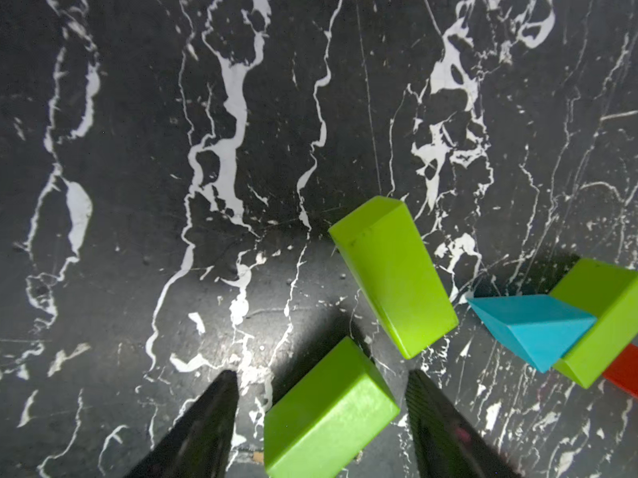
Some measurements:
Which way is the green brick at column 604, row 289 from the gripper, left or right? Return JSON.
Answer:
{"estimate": "right"}
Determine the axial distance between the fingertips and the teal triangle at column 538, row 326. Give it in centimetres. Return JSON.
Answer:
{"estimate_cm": 3.4}
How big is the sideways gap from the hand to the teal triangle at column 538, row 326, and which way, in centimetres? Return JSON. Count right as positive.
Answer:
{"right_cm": 10.3}
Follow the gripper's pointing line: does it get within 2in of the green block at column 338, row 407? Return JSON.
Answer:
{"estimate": true}
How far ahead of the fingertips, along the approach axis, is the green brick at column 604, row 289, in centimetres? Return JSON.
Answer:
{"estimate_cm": 5.3}
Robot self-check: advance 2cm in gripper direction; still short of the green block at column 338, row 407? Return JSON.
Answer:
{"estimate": false}
